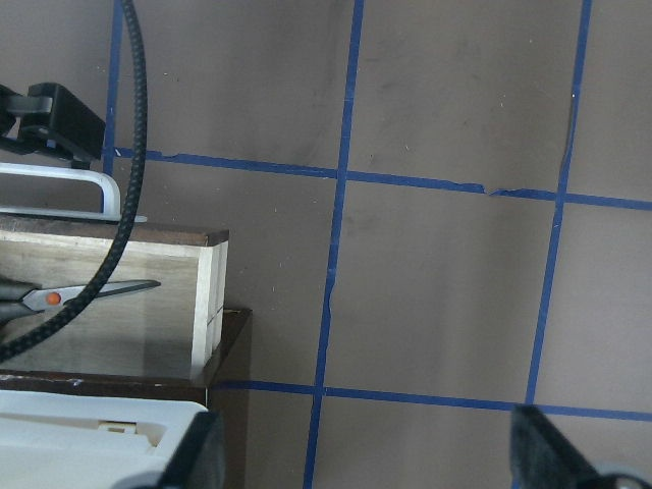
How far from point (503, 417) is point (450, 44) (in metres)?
0.41

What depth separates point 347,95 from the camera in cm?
49.0

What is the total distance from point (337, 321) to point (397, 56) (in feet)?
0.94

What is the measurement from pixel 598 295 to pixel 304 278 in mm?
324

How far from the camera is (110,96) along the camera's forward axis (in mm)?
483

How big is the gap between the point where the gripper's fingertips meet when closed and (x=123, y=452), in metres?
0.16

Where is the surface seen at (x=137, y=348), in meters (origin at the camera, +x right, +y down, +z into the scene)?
(-0.154, 0.083, 0.382)

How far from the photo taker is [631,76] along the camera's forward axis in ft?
1.63

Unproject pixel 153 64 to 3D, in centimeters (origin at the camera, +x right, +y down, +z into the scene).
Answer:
(-17.7, -18.5, 48.1)

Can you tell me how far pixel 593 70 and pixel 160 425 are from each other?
1.714 ft

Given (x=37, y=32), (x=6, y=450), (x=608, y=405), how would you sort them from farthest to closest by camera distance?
(x=608, y=405) > (x=37, y=32) > (x=6, y=450)

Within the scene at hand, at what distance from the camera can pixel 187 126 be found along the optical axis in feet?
1.60

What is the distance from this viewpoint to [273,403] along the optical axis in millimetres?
521

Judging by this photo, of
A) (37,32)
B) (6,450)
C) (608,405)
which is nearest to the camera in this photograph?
(6,450)

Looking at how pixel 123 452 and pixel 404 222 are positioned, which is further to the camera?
pixel 404 222

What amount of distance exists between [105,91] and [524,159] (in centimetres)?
44.1

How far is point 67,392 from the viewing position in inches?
11.77

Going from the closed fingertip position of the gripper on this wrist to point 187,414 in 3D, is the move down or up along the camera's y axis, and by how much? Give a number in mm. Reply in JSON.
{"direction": "down", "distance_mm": 45}

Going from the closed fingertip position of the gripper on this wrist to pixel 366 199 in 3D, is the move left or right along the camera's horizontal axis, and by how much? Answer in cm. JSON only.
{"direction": "right", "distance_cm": 2.9}

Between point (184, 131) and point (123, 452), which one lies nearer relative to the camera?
point (123, 452)

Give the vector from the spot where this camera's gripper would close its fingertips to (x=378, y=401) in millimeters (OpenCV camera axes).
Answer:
(44, 115, 364)

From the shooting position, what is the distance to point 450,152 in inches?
19.63

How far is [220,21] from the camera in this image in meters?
0.48

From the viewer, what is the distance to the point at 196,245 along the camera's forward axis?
13.87 inches

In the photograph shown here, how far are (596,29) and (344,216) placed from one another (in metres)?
0.33

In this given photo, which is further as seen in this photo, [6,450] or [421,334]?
[421,334]

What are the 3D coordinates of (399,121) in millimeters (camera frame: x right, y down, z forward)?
(76, -130, 494)
